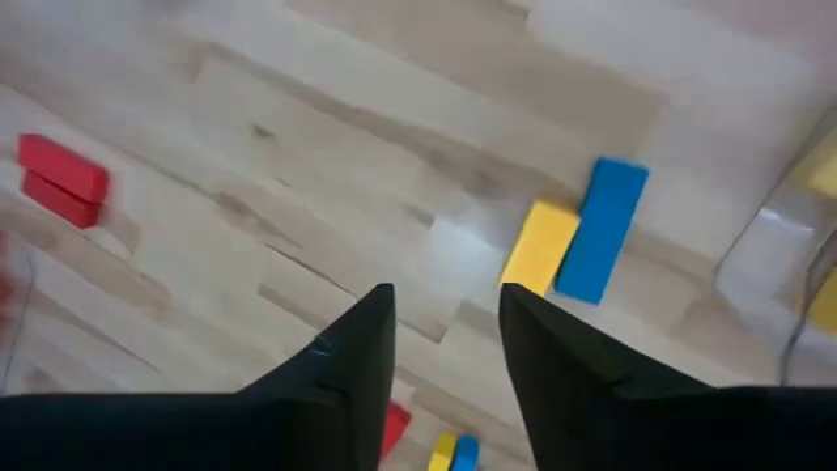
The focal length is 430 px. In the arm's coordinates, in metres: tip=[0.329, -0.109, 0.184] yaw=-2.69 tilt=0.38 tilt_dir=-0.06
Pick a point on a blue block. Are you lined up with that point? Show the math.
Blue block: pixel (617, 182)
Spot straight below the gripper: (522, 217)
Gap right in the image ≈ 0.054 m
Gap up in the image ≈ 0.023 m
Image right, in the arm's axes = (cos(yaw), sin(yaw)) = (cos(-2.69), sin(-2.69)) = (-0.900, -0.436)
Image up, in the arm's axes = (-sin(yaw), cos(yaw)) = (0.436, -0.900)
Move = gap right × image right + gap up × image up = 0.054 × (-0.900, -0.436) + 0.023 × (0.436, -0.900) = (-0.039, -0.044) m
Goal = tip + move = (0.329, -0.109) + (-0.039, -0.044) = (0.290, -0.153) m
Length of the move = √((-0.039)² + (-0.044)²) = 0.059 m
Lined up (within 0.02 m)? 0.059 ≥ 0.02, so no
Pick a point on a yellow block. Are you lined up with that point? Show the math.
Yellow block: pixel (551, 224)
Spot straight below the gripper: (522, 217)
Gap right in the image ≈ 0.017 m
Gap up in the image ≈ -0.003 m
Image right, in the arm's axes = (cos(yaw), sin(yaw)) = (cos(-2.69), sin(-2.69)) = (-0.900, -0.436)
Image up, in the arm's axes = (-sin(yaw), cos(yaw)) = (0.436, -0.900)
Move = gap right × image right + gap up × image up = 0.017 × (-0.900, -0.436) + (-0.003) × (0.436, -0.900) = (-0.017, -0.005) m
Goal = tip + move = (0.329, -0.109) + (-0.017, -0.005) = (0.312, -0.114) m
Length of the move = √((-0.017)² + (-0.005)²) = 0.018 m
Lined up (within 0.02 m)? 0.018 < 0.02, so yes
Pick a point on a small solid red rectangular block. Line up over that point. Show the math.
Small solid red rectangular block: pixel (47, 158)
Spot straight below the gripper: (522, 217)
Gap right in the image ≈ -0.417 m
Gap up in the image ≈ 0.033 m
Image right, in the arm's axes = (cos(yaw), sin(yaw)) = (cos(-2.69), sin(-2.69)) = (-0.900, -0.436)
Image up, in the arm's axes = (-sin(yaw), cos(yaw)) = (0.436, -0.900)
Move = gap right × image right + gap up × image up = -0.417 × (-0.900, -0.436) + 0.033 × (0.436, -0.900) = (0.390, 0.152) m
Goal = tip + move = (0.329, -0.109) + (0.390, 0.152) = (0.719, 0.043) m
Length of the move = √(0.390² + 0.152²) = 0.419 m
Lined up before moving (within 0.02 m)? 0.419 ≥ 0.02, so no
